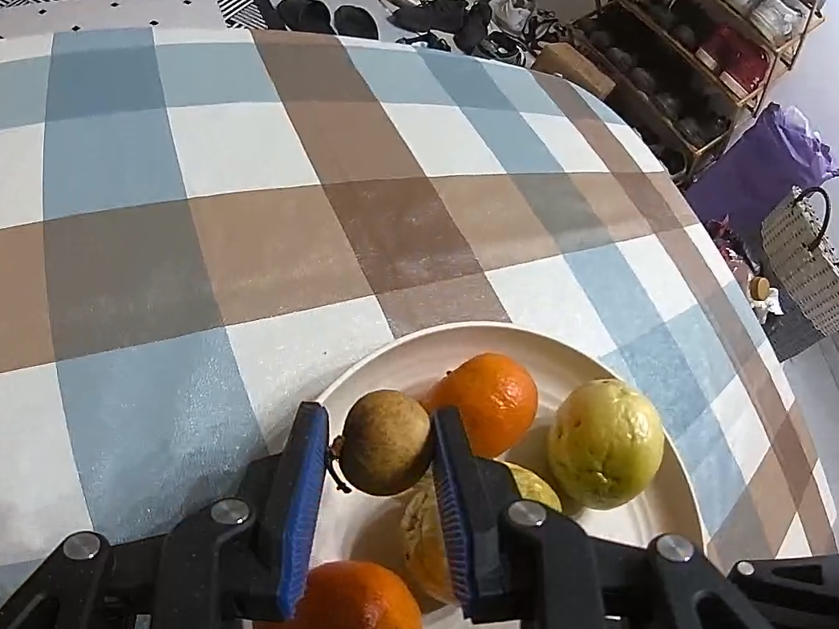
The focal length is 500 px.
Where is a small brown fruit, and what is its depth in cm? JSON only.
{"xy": [386, 442], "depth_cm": 11.1}
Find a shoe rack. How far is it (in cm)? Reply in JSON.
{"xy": [705, 21], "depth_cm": 112.3}
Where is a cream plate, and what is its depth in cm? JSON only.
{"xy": [673, 494], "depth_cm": 18.4}
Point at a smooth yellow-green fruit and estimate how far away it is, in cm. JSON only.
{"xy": [606, 444], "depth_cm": 15.6}
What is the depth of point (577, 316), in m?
0.253
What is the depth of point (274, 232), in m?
0.208
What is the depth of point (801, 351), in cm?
92.2
